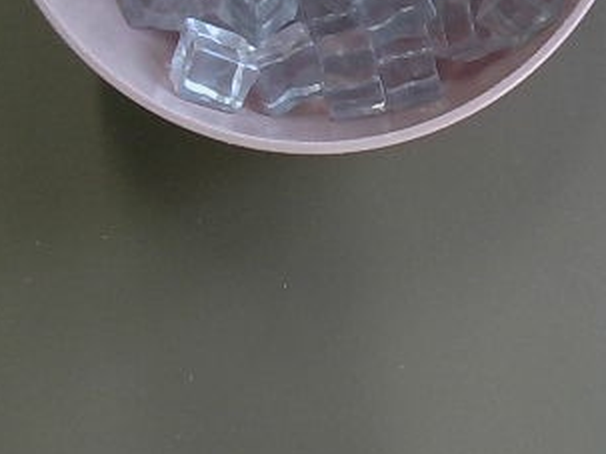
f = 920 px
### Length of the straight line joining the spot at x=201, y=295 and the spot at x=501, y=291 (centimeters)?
12.1 cm

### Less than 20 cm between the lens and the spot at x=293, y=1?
no

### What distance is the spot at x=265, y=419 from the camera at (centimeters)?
37.9 cm

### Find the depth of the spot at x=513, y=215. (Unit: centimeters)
36.0 cm

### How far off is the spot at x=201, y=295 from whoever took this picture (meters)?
0.381 m

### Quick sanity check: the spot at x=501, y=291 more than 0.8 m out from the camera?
no

